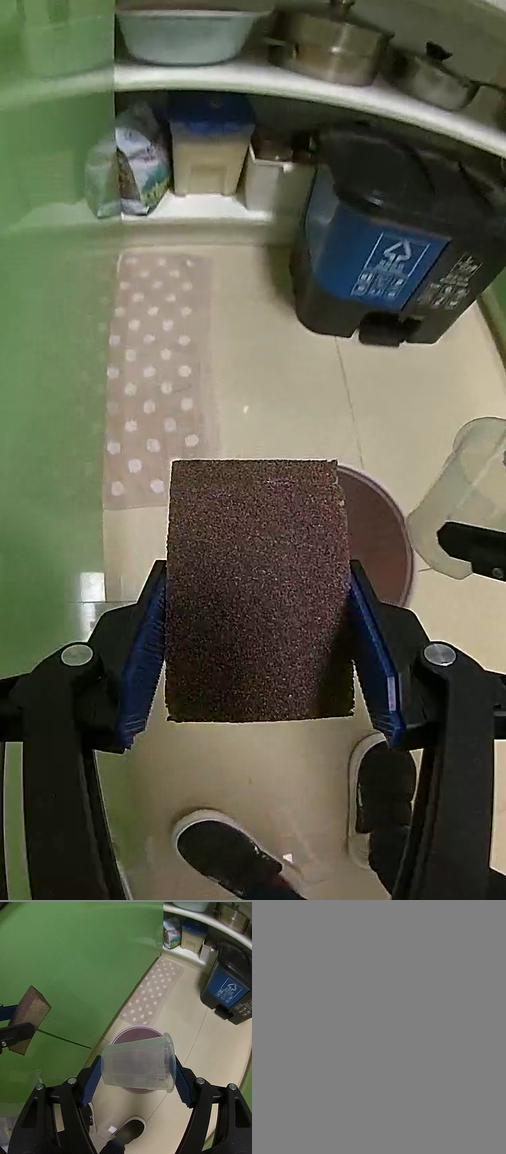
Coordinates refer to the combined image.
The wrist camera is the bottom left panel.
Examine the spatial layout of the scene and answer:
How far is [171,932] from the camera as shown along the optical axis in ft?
1.83

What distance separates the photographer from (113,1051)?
11.2 centimetres

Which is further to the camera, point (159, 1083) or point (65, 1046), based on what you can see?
point (65, 1046)

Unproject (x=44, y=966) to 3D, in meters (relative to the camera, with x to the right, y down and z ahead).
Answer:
(-0.183, -0.135, 0.192)

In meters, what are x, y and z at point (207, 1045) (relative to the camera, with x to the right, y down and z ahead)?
(0.451, 0.103, 0.554)

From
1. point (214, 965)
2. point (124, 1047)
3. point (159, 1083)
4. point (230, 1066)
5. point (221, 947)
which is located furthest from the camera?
point (230, 1066)

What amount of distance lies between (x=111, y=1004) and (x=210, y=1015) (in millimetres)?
582

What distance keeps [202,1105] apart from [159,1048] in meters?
0.06

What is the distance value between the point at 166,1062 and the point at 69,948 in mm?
308

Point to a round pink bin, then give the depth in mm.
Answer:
(135,1034), 385 mm

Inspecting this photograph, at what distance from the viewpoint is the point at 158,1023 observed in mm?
647

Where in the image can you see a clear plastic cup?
(138,1065)

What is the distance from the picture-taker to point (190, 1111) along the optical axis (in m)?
0.47

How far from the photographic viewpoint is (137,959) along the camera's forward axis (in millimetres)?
529

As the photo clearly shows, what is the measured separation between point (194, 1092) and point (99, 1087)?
2.140 feet

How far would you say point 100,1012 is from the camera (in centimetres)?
51.2

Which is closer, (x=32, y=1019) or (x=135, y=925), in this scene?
(x=32, y=1019)

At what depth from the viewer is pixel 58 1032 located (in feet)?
1.11

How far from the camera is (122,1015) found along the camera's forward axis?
0.70 metres
